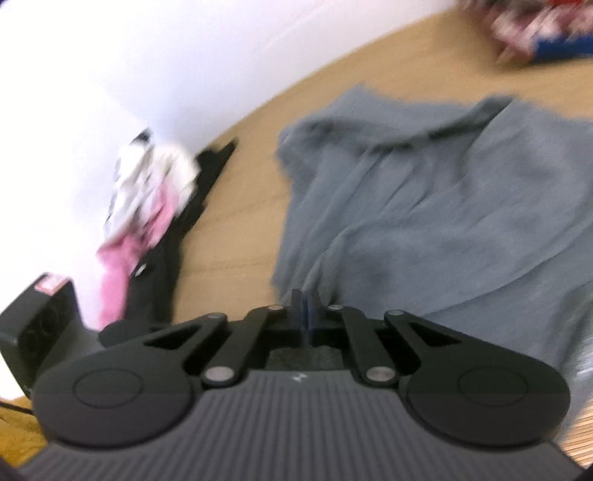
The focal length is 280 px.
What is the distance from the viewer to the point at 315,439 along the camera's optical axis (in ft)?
0.146

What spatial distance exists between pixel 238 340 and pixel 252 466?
0.043 m

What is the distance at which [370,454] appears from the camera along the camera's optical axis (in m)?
0.040

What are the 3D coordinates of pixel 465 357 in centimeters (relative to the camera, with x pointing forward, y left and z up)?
(6.4, -4.6, -2.9)

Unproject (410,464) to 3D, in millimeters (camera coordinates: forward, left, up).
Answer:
(37, -20, -39)

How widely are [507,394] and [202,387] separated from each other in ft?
0.253

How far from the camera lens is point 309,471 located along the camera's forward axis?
0.038 m

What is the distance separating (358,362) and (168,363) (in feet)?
0.168

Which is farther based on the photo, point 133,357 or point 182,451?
point 133,357

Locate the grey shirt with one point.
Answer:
[445,207]

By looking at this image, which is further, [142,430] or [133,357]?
[133,357]

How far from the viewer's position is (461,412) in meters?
0.046

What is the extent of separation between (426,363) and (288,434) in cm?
4.1

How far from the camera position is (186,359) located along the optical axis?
68 mm

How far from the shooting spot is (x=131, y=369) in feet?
0.192

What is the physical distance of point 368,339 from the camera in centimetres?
7.8

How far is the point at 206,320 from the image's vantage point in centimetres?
9.1
